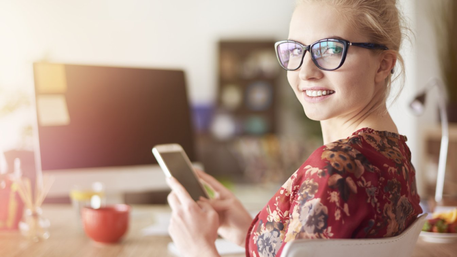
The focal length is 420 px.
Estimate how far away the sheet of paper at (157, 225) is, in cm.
140.2
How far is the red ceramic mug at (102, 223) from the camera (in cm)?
123.1
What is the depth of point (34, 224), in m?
1.281
